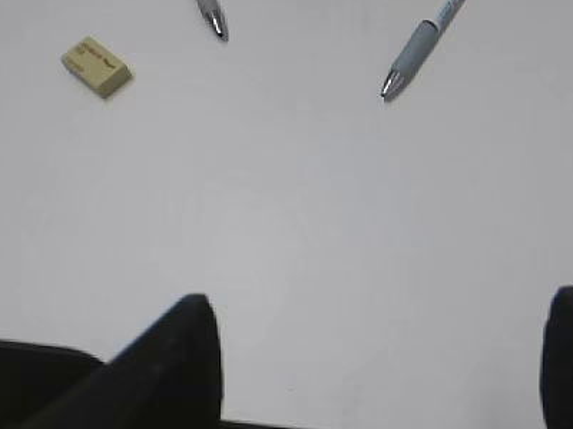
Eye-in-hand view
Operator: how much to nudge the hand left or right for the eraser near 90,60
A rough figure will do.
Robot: Left: 16 cm.
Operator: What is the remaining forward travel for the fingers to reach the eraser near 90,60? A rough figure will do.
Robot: 29 cm.
